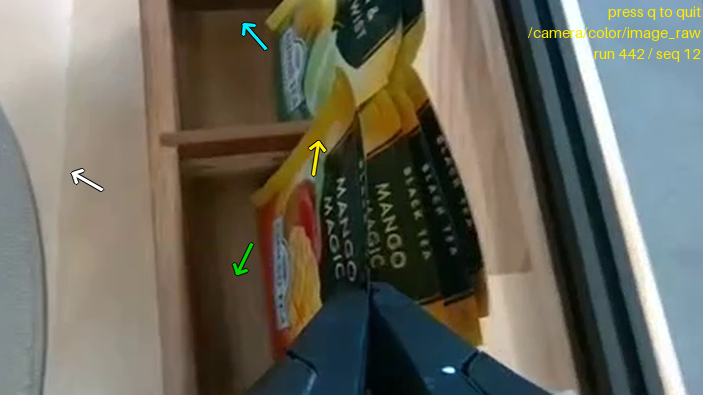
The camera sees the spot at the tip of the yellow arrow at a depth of 15.4 centimeters.
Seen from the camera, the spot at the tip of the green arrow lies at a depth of 19.1 centimeters.
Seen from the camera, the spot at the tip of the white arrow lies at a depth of 19.8 centimeters.
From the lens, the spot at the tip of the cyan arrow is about 21.8 centimeters away.
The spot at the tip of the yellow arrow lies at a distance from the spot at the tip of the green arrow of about 6.4 centimeters.
